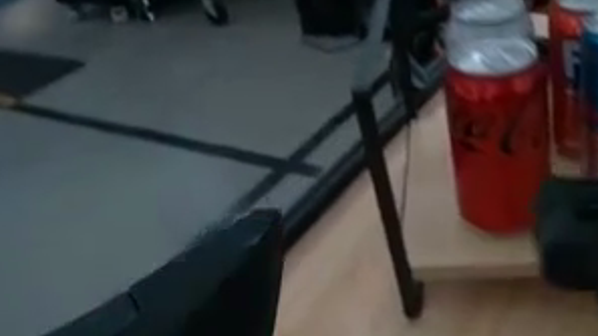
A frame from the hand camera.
[request] Let me know the depth of the spot at <299, 224>. (in centimeters) Round it. Write numbers in words.
[reply] Fifty-six centimetres.
[request] Estimate the camera's range to the spot at <168, 7>. (in centimeters) Round it. Write numbers in words.
[reply] Four hundred twenty-four centimetres.
[request] What depth does the camera see the spot at <305, 89> at? (in centimeters) Round it. Write numbers in words.
[reply] Two hundred eighty-eight centimetres.
[request] Which object, the spot at <7, 250> or the spot at <488, 77>, has more distance to the camera?
[reply] The spot at <7, 250>.
